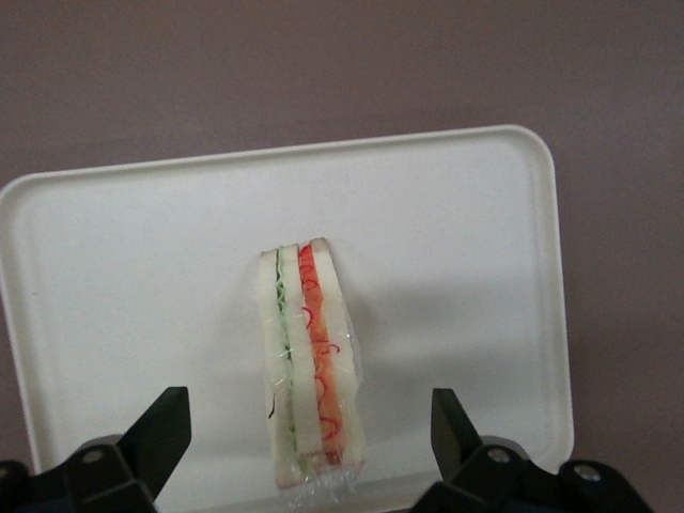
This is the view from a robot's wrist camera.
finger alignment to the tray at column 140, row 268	Left by 12.6 cm / up by 2.8 cm.
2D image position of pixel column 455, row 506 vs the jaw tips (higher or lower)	Lower.
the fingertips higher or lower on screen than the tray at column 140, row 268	Lower.
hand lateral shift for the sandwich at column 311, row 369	Left by 0.6 cm.
